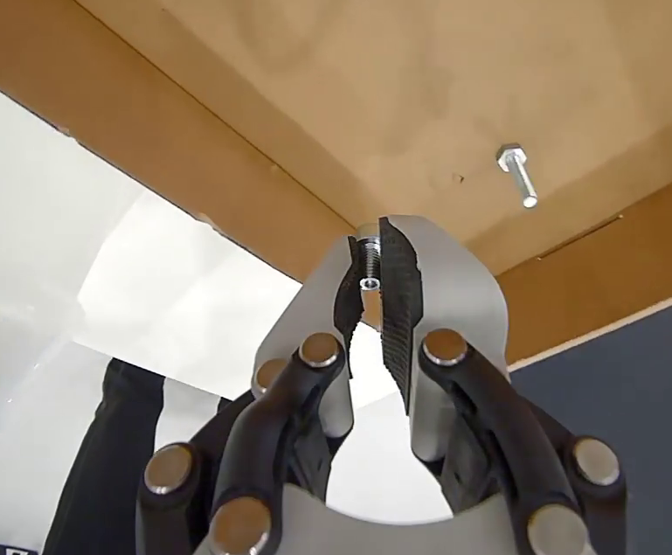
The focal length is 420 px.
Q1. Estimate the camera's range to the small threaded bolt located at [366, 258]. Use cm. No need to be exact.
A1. About 13 centimeters.

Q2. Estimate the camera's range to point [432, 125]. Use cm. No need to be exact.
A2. About 20 centimeters.

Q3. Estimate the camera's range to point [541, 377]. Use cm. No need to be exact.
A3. About 89 centimeters.

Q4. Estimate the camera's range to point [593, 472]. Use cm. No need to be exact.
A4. About 6 centimeters.

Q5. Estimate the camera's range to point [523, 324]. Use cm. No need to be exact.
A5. About 24 centimeters.

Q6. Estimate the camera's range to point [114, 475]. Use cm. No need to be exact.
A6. About 101 centimeters.

